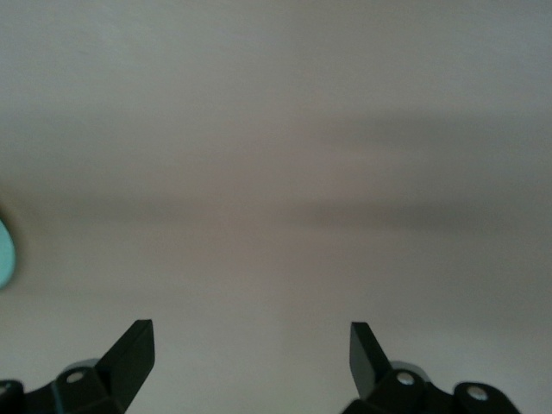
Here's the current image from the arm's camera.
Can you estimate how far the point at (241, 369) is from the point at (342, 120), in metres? About 0.398 m.
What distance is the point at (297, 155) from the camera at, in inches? About 15.1 in.
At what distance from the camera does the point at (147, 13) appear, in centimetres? About 33.7 cm.
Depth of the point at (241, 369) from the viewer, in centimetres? About 51.4 cm.
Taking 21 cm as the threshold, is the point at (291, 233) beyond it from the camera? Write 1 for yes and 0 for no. 1
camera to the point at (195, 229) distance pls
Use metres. About 0.427 m.
